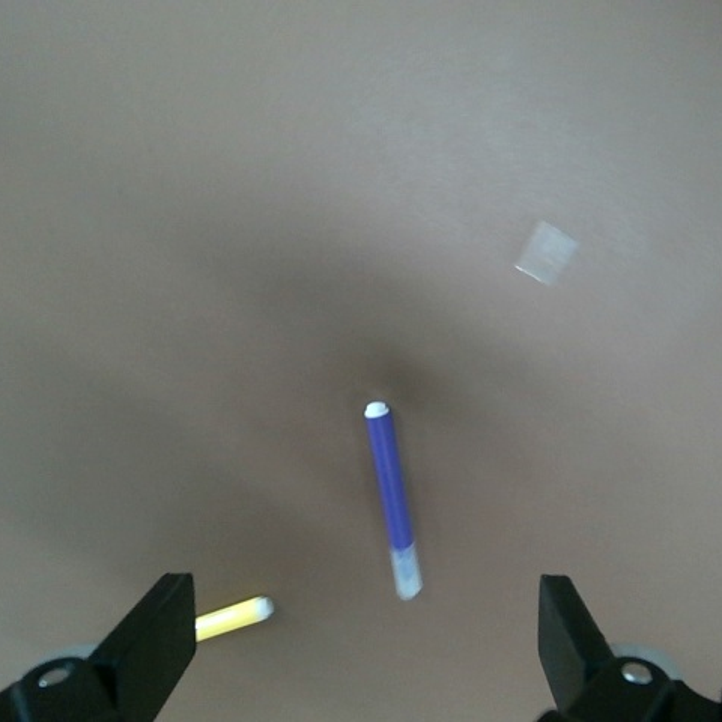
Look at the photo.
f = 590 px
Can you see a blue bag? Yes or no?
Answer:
no
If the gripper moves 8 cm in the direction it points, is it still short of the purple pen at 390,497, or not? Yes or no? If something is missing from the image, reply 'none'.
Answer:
yes
